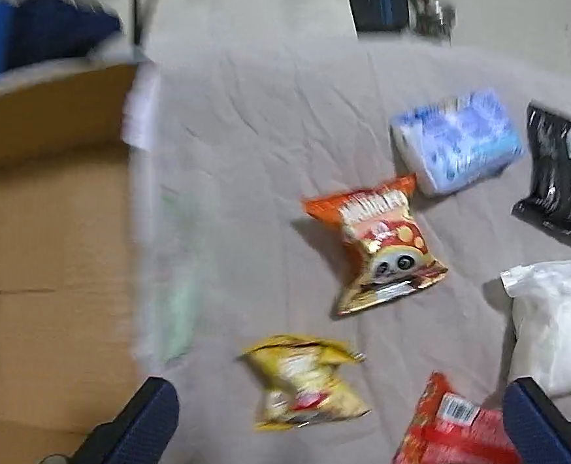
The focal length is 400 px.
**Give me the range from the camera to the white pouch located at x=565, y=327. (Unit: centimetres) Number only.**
25.5

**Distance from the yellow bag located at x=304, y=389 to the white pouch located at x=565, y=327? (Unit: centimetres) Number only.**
21.4

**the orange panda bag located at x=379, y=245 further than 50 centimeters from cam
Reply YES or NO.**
NO

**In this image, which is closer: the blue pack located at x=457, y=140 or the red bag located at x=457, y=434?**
red bag

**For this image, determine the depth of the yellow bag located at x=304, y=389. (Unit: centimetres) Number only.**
27.9

